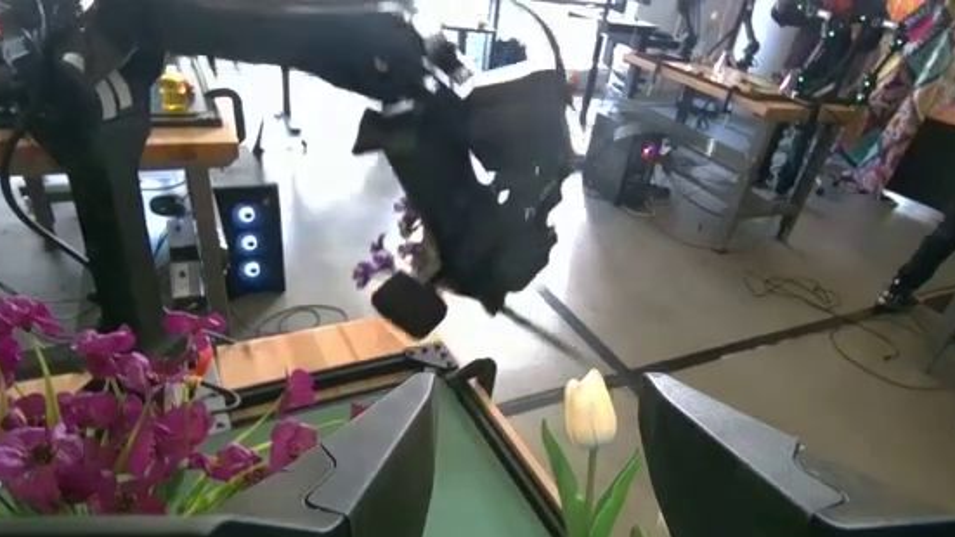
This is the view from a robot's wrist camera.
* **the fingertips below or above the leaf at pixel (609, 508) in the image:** above
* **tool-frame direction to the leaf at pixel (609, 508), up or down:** down
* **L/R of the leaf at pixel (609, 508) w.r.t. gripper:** right
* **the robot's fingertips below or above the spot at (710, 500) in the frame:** above
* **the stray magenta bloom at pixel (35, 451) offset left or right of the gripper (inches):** left by 8
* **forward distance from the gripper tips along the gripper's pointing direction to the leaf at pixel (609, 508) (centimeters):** 20
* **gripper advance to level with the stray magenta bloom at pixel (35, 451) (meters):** 0.11
